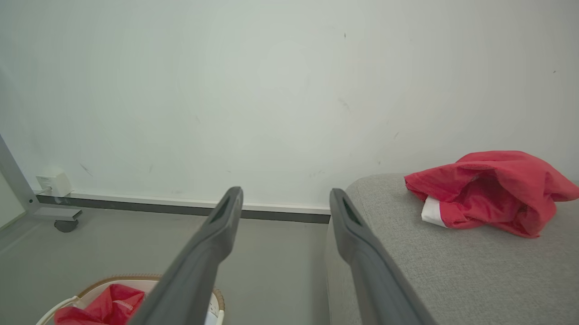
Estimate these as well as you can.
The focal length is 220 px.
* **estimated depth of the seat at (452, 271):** 23.0 cm
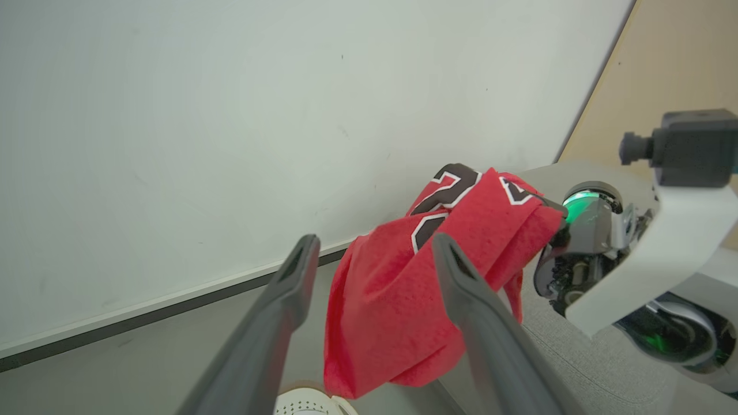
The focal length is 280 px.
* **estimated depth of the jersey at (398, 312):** 20.4 cm
